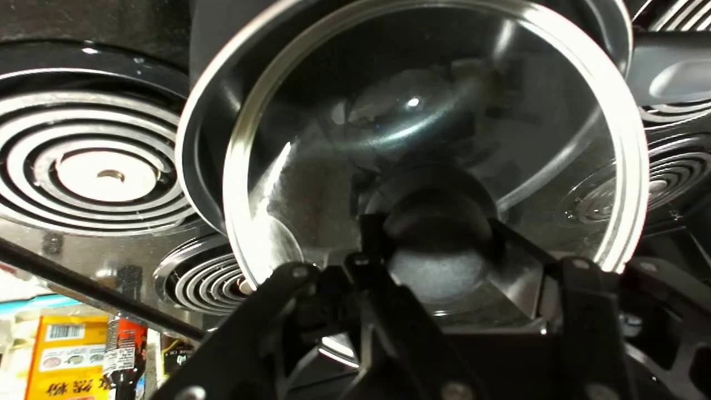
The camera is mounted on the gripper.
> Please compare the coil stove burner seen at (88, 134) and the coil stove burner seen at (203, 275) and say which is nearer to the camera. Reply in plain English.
Of the coil stove burner seen at (88, 134) and the coil stove burner seen at (203, 275), nearest the camera position is the coil stove burner seen at (88, 134).
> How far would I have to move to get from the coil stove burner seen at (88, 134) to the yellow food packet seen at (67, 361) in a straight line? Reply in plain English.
Going straight from the coil stove burner seen at (88, 134) to the yellow food packet seen at (67, 361) covers 45 centimetres.
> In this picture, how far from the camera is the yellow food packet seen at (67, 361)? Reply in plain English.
Measured from the camera, the yellow food packet seen at (67, 361) is 53 centimetres away.
